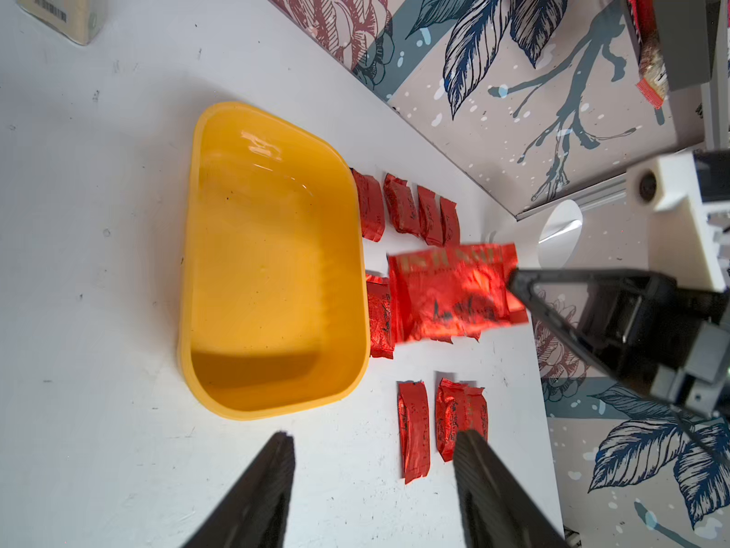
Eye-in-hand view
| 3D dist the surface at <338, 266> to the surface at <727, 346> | 28 centimeters |
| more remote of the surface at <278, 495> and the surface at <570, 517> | the surface at <570, 517> |
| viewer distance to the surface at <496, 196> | 86 centimeters |
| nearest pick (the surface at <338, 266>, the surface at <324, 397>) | the surface at <324, 397> |
